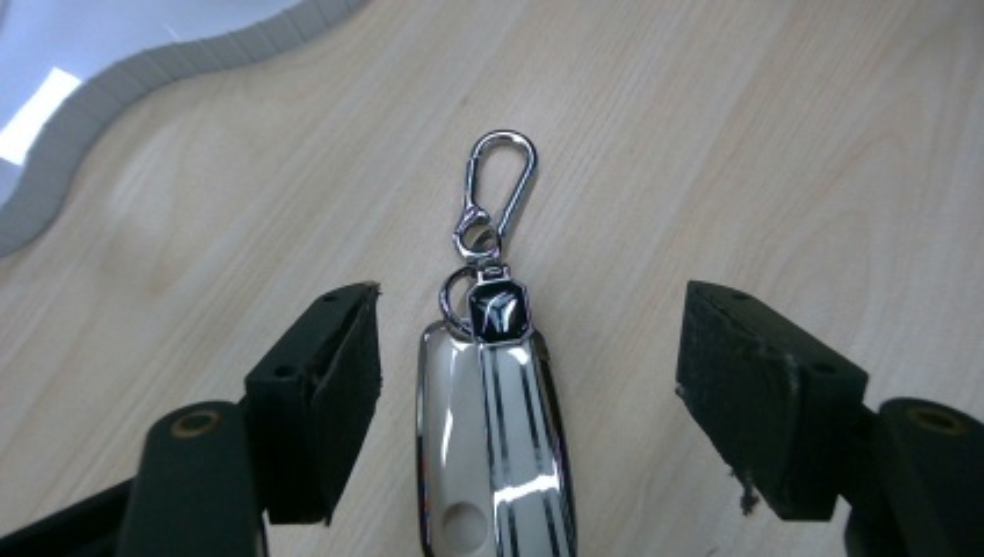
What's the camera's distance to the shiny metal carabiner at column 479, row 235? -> Approximately 15.3 centimetres.
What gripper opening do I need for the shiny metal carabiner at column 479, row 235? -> Maybe 1.8 centimetres.
